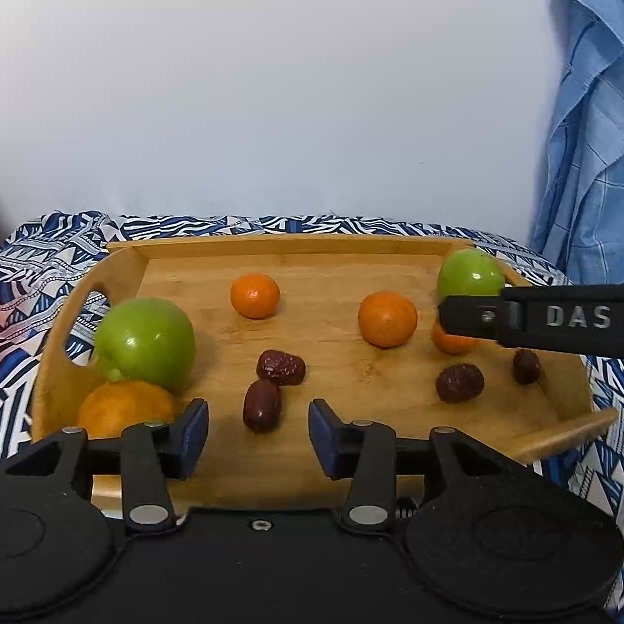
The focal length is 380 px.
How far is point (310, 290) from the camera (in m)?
0.298
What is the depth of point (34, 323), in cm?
28.5
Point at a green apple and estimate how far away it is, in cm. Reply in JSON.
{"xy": [144, 338], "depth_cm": 18.2}
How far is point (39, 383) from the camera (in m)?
0.180
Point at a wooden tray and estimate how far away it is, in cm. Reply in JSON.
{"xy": [325, 274], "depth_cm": 31.7}
